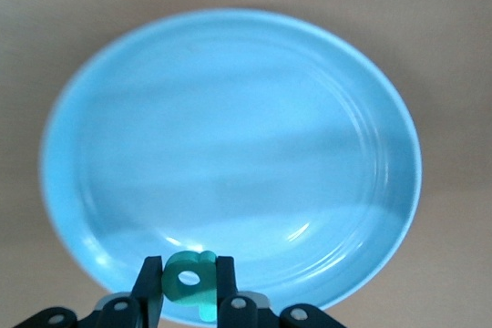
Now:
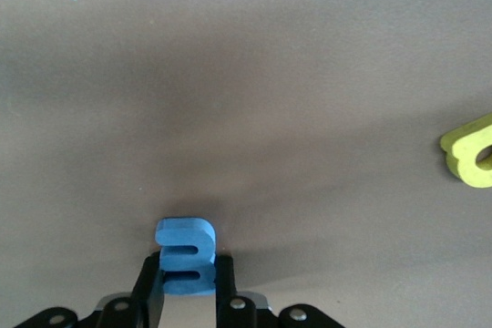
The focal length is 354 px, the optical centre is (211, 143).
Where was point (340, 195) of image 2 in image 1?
out of view
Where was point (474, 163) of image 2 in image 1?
out of view
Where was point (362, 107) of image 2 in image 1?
out of view
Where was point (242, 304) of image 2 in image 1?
on the gripper
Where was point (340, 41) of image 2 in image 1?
out of view
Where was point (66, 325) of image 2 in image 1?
on the gripper
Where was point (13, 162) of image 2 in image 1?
out of view
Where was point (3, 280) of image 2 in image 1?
[445, 253]
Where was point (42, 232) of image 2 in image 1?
out of view
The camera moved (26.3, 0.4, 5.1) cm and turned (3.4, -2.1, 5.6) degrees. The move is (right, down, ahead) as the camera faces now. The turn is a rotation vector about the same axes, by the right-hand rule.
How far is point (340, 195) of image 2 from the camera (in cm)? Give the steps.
Match in image 1: out of view, so can't triangulate
Depth ≈ 13.8 cm
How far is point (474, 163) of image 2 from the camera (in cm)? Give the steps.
Match in image 1: out of view, so can't triangulate
Depth ≈ 12.4 cm
